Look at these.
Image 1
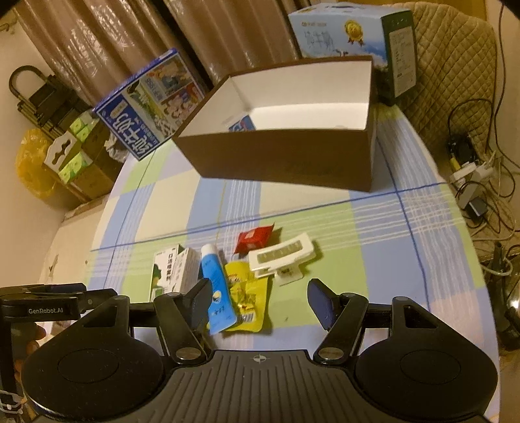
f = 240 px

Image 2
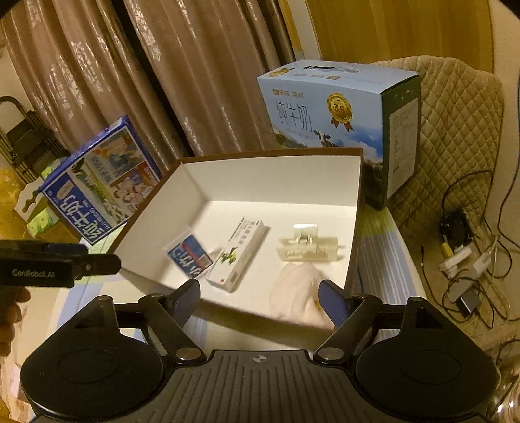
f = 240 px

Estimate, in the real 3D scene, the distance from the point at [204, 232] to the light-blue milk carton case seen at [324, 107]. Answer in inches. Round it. about 12 in
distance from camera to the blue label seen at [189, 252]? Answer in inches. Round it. about 14 in
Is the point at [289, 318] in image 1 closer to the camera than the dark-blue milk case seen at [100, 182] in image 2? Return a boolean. true
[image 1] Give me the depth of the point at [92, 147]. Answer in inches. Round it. about 42 in
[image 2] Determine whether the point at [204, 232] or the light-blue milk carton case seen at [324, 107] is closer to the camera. the light-blue milk carton case seen at [324, 107]
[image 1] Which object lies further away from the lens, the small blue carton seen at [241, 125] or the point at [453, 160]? the point at [453, 160]
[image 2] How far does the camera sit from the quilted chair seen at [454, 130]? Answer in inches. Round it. about 16 in
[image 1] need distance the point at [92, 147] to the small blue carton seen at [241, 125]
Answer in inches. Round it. about 45 in
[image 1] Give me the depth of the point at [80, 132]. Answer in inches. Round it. about 48 in
